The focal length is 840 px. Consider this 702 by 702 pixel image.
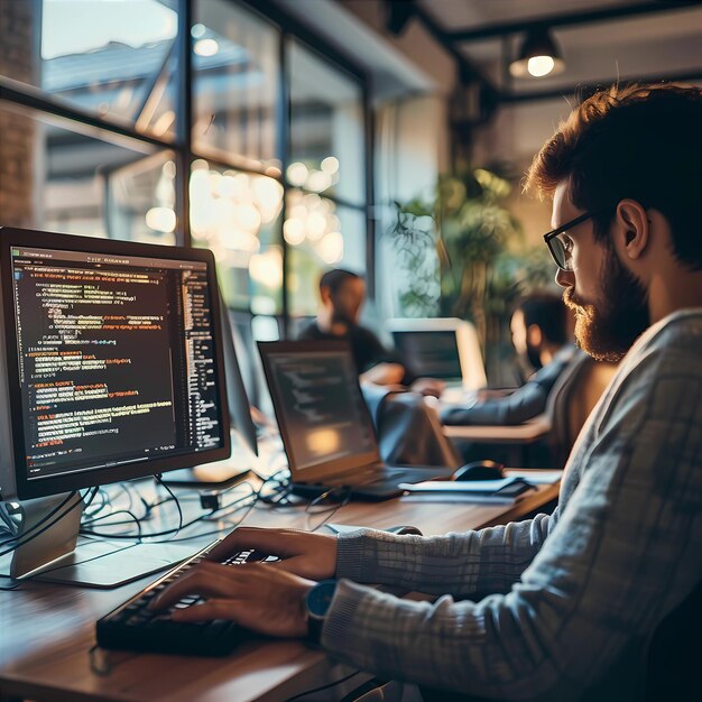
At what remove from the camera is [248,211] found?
5.11 metres

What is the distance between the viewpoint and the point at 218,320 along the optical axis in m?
1.56

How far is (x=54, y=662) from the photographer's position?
0.88 m

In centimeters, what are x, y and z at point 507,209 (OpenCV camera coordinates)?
(133, -120, 714)

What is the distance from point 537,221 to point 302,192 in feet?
8.85

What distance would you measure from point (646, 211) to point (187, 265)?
2.72 ft

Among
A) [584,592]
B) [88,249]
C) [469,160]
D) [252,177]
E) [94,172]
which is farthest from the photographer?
[94,172]

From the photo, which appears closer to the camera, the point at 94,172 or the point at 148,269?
the point at 148,269

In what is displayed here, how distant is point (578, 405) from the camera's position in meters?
3.32

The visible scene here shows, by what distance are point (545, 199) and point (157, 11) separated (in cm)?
350

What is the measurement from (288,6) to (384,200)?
2031mm

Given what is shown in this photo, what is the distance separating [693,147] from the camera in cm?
96

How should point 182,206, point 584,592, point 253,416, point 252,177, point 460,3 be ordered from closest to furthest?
1. point 584,592
2. point 253,416
3. point 182,206
4. point 252,177
5. point 460,3

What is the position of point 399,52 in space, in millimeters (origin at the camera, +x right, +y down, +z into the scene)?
(336, -2059, 5797)

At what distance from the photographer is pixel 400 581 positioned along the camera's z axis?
114 centimetres

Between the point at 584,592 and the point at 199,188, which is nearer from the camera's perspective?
the point at 584,592

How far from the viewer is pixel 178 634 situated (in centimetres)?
91

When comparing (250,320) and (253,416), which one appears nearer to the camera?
(253,416)

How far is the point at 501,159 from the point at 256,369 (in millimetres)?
5506

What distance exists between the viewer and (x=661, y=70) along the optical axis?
684 cm

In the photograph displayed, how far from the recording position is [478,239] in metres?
6.28

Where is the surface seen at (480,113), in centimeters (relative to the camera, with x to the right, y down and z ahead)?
(111, -204, 722)

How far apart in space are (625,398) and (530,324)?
10.9 ft
